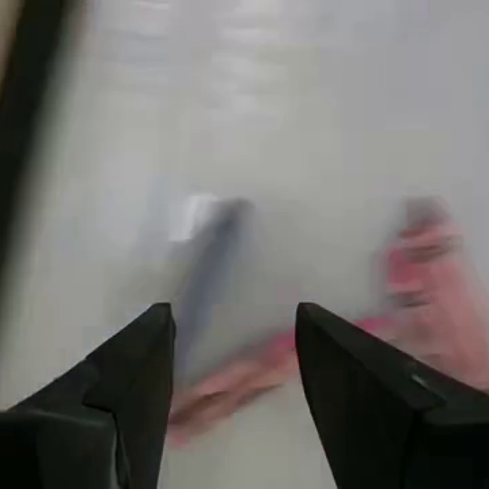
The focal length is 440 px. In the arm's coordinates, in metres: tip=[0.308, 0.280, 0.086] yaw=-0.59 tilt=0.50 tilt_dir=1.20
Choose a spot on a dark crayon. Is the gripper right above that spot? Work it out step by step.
Dark crayon: pixel (204, 272)
Spot straight below the gripper: (242, 318)
Error right in the picture ~ -0.016 m
Error up in the picture ~ 0.020 m
Picture right, in the arm's axes = (cos(yaw), sin(yaw)) = (cos(-0.59), sin(-0.59)) = (0.831, -0.556)
Picture up, in the arm's axes = (-sin(yaw), cos(yaw)) = (0.556, 0.831)
Move = error right * picture right + error up * picture up = -0.016 * (0.831, -0.556) + 0.020 * (0.556, 0.831) = (-0.002, 0.026) m
Target = tip + move = (0.308, 0.280) + (-0.002, 0.026) = (0.306, 0.306) m
Length of the move = sqrt((-0.002)**2 + 0.026**2) = 0.026 m
Lined up (within 0.02 m)? 0.026 >= 0.02, so no
